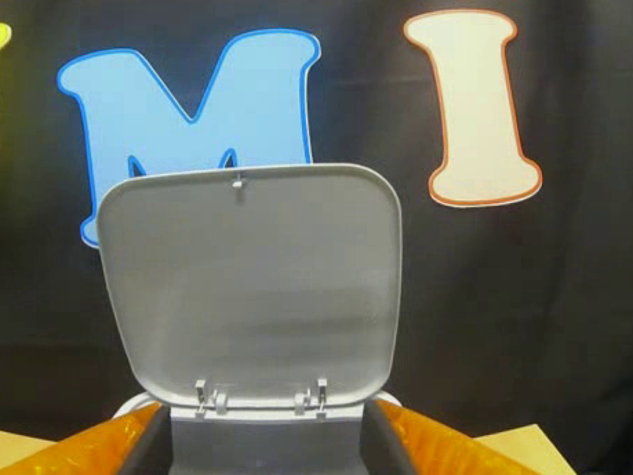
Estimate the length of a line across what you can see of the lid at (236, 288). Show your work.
Real size ~ 19.2 cm
Opposite edges: (110, 295), (400, 281)
Size in pixels = sqrt((400 - 110)**2 + (295 - 281)**2) = 290 px
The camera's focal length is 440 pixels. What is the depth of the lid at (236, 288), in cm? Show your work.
Distance from the camera = focal length * real size / size in pixels = 440 * 19.2 / 290 = 29.1 cm
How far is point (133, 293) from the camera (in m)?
0.279
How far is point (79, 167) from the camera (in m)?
0.547
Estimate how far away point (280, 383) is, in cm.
29.4
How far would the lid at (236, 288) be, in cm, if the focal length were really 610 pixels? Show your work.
Distance from the camera = focal length * real size / size in pixels = 610 * 19.2 / 290 = 40.4 cm
